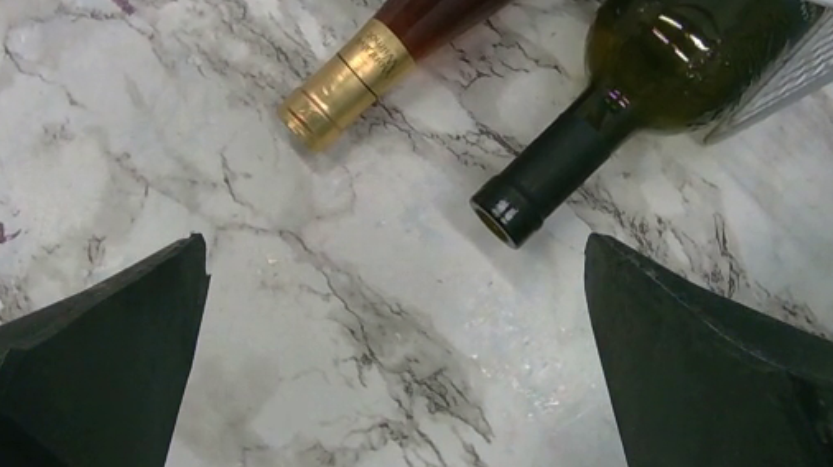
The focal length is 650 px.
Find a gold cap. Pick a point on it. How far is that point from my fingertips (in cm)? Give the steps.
Where the fingertips would meet: pixel (392, 253), depth ≈ 14.9 cm
Gold cap: pixel (374, 61), depth ≈ 28.7 cm
Ahead = object depth - fingertip depth = 28.7 - 14.9 = 13.8 cm
Right of the fingertips ≈ -1.4 cm
Down from the fingertips ≈ -6.7 cm
Total distance = √(ahead² + right² + down²) = √(13.8² + (-1.4)² + (-6.7)²) = 15.4 cm
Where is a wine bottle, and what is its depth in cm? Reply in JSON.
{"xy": [697, 25], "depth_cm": 26.5}
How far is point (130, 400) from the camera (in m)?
0.110
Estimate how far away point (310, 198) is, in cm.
31.2
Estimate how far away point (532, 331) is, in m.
0.303
